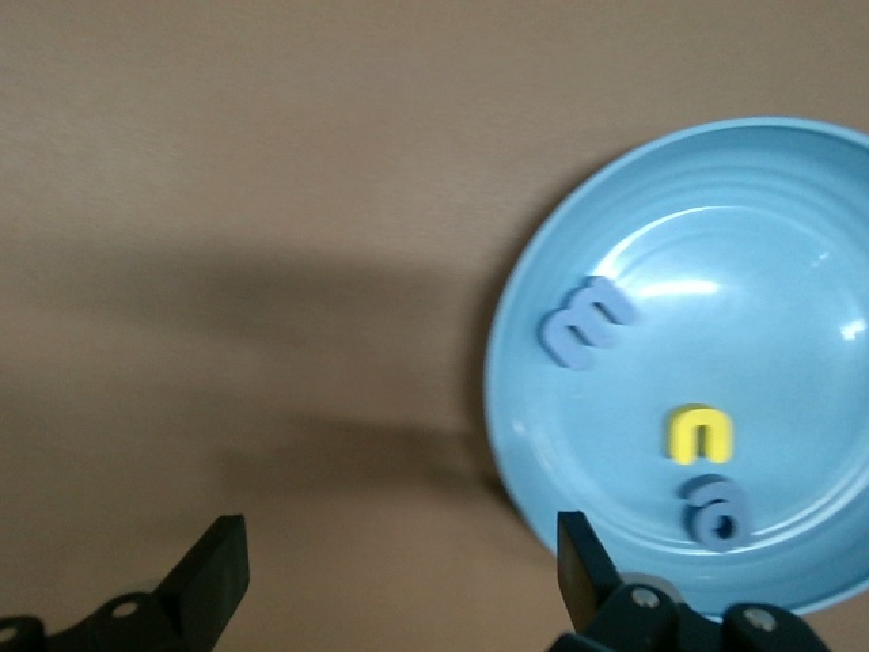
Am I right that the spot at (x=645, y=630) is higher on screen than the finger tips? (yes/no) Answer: no
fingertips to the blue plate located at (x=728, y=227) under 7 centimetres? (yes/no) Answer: no
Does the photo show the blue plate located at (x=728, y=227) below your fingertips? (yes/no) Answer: no
